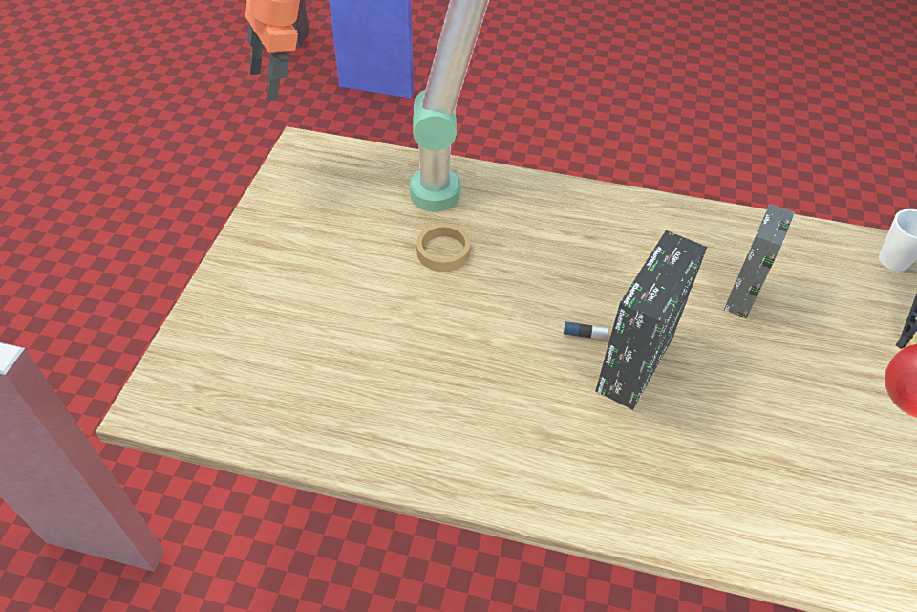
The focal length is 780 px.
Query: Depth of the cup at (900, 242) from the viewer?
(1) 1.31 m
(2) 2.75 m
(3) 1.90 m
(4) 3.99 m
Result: 1
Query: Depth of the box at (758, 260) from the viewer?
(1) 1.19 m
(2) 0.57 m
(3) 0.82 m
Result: 1
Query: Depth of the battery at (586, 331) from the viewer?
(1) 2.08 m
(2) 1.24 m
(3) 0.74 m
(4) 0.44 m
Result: 2
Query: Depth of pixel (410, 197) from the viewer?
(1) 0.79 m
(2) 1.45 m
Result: 2
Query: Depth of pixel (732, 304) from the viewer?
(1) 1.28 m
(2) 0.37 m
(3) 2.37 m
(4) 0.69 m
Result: 1
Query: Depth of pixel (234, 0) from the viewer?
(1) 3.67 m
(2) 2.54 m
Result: 1
